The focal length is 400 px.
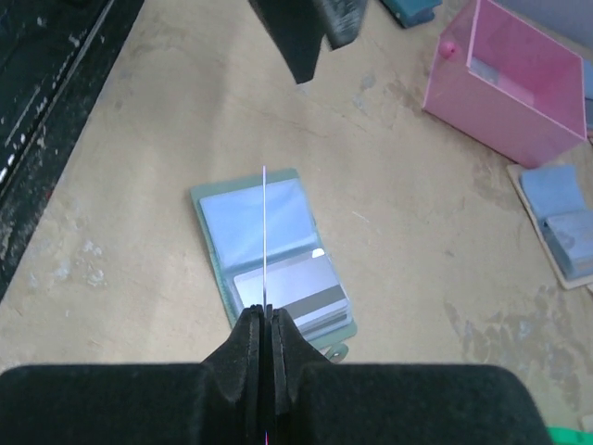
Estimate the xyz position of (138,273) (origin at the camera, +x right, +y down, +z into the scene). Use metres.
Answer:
(-0.122, 0.040, 0.302)

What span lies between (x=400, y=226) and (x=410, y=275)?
0.169ft

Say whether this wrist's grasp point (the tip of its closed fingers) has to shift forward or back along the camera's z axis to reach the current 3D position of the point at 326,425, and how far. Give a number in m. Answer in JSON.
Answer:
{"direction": "back", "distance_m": 0.114}

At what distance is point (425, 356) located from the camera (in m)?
0.369

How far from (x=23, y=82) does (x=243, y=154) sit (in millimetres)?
194

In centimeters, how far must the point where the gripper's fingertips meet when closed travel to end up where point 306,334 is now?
18.4

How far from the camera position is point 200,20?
1.388 feet

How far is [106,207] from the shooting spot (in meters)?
0.312

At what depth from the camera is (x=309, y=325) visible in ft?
1.059

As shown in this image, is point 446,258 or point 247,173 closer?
point 247,173

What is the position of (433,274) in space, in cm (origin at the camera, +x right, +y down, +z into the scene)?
(13.5, 5.2, 40.8)

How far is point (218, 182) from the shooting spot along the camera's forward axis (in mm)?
345

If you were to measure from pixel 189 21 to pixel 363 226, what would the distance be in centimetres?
28.0

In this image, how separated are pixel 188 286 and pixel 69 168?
136 millimetres

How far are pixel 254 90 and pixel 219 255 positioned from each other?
0.188 m

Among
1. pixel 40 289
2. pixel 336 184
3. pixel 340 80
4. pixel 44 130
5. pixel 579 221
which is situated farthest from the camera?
pixel 579 221

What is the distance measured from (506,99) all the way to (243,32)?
29.5 centimetres

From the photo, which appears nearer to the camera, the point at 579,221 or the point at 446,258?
the point at 446,258

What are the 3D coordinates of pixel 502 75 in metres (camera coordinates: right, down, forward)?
(0.288, -0.206, 0.581)

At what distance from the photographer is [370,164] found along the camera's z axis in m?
0.434

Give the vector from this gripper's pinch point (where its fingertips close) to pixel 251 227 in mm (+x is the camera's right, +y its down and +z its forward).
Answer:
(-27, -33, 193)

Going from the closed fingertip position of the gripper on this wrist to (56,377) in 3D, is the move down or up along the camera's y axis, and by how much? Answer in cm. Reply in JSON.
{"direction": "up", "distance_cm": 2.5}

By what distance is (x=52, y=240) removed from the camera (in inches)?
11.33

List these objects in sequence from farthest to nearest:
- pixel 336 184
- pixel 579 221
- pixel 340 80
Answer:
pixel 579 221 > pixel 340 80 > pixel 336 184

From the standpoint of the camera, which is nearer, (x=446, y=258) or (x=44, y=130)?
(x=44, y=130)

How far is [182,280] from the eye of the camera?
31.3 cm

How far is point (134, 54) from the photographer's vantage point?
1.236 feet
